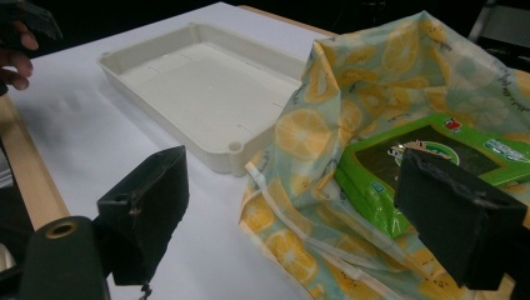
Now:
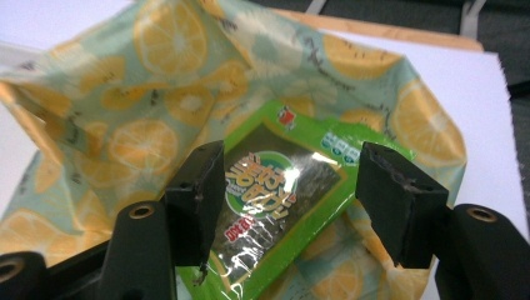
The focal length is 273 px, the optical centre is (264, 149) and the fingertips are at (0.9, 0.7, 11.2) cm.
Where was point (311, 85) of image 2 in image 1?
[485, 105]
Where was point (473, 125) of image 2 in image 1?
out of view
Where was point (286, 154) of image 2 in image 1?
[450, 146]
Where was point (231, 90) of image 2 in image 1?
[396, 105]
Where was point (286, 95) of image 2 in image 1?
[457, 110]
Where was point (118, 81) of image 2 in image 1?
[362, 63]
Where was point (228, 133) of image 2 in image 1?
[395, 126]
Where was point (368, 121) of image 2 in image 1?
out of view
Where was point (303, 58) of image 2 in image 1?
[494, 78]
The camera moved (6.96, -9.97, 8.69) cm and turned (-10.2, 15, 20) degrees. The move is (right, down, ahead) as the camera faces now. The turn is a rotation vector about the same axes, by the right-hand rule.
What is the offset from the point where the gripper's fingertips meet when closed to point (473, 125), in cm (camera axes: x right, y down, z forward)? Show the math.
In image 1: out of view, so can't triangulate
Depth by eye ≈ 23.8 cm
Right of the camera ≈ 18.4 cm
Down from the camera ≈ -2.1 cm
Offset = (right, down, depth) − fingertips = (18.4, -2.1, 23.8) − (0.9, 0.7, 11.2) = (17.5, -2.8, 12.6) cm
Between the fingers? no
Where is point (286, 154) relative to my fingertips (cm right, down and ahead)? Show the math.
In image 1: (450, 146)
Lens distortion: small
With the camera's turn undone = (450, 146) rotated by (10.2, -15, -20) degrees = (346, 54)
Parallax in y = 54 − 154 = -100 px
Pixels from centre = 54 − 149 = -95 px
Depth = (focal length × move down − pixels from centre × move ahead) / parallax = (273 × (-9.97) − (-95) × 8.69) / (-100) = (-2721.81 − (-825.55)) / (-100) = -1896.26 / (-100) = 19.0 cm
Right of the camera = (x − centre x) × depth / focal length = (286 − 264) × 19.0 / 273 = 1.5 cm
Down from the camera = (y − centre y) × depth / focal length = (154 − 149) × 19.0 / 273 = 0.3 cm
Offset = (right, down, depth) − fingertips = (1.5, 0.3, 19.0) − (0.9, 0.7, 11.2) = (0.6, -0.4, 7.8) cm
Between the fingers? no
